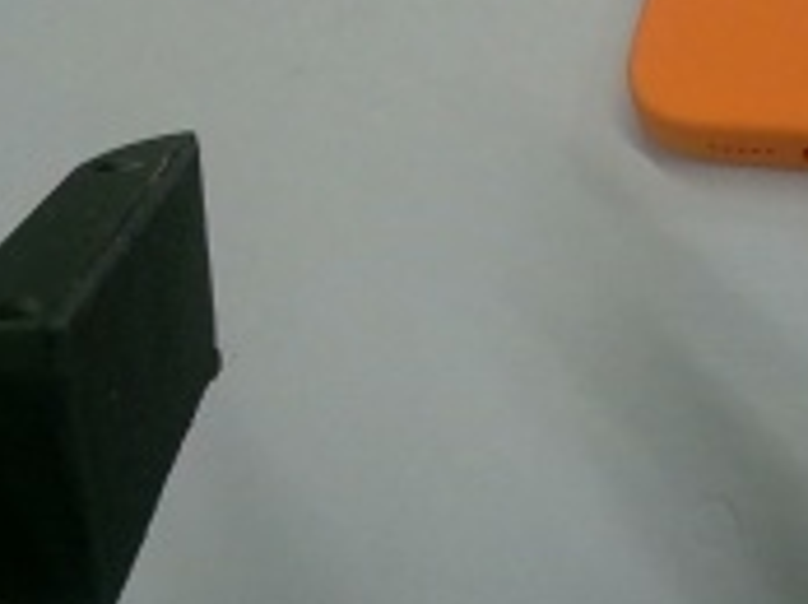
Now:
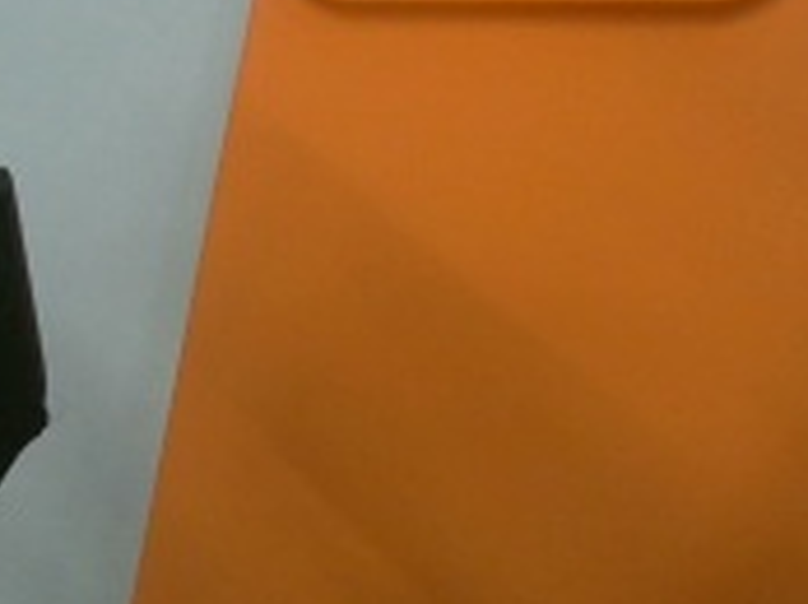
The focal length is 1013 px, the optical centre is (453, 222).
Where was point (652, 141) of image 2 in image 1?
out of view
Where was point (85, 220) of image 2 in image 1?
out of view
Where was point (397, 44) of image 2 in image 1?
out of view
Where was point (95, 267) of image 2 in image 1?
out of view
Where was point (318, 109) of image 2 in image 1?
out of view
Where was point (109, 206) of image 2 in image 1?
out of view
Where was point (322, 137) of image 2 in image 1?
out of view
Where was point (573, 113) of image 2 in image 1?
out of view
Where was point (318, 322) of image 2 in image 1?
out of view
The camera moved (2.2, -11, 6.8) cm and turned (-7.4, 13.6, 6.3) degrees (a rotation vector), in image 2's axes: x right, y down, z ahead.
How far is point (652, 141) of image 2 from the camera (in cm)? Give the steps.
In image 1: out of view, so can't triangulate
Depth by eye: about 11.8 cm
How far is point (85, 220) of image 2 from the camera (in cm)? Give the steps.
In image 1: out of view, so can't triangulate
Depth by eye: about 13.9 cm
